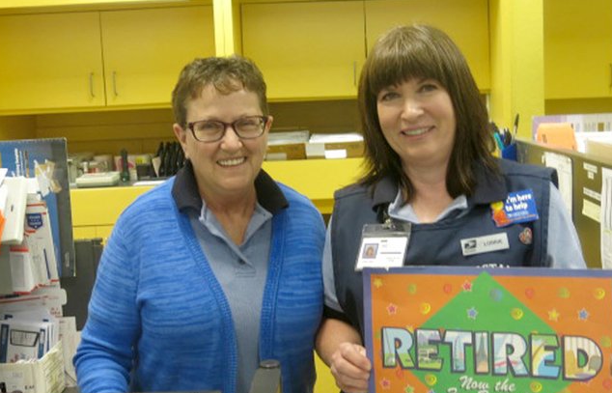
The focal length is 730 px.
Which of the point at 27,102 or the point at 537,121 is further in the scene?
the point at 27,102

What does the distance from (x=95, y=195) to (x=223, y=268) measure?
2.24m

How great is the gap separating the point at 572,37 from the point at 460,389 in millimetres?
3051

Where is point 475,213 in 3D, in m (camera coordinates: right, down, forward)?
(0.29, 0.03, 1.25)

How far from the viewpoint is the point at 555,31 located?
3677 millimetres

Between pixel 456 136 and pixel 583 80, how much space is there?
2642mm

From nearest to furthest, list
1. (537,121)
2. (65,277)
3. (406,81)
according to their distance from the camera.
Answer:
(406,81) → (65,277) → (537,121)

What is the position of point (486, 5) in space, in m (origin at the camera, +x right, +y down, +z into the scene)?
(0.87, -0.92, 3.52)

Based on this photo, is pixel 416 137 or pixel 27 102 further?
pixel 27 102

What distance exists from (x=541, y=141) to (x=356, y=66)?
156 centimetres

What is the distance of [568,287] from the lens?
3.26 feet

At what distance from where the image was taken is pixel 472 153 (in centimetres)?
131

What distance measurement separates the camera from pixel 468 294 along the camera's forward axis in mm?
1031

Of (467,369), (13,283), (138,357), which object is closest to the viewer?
(467,369)

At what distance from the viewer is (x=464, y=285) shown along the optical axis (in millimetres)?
1033

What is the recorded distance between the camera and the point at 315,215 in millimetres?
1518

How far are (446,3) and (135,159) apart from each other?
175cm

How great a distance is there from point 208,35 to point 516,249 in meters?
2.74

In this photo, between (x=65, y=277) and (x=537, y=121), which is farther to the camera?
(x=537, y=121)

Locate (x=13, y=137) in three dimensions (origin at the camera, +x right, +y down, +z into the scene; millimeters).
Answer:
(-1611, -323, 4050)

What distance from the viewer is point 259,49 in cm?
361

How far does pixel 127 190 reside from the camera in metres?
3.50

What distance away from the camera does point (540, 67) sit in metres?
3.27
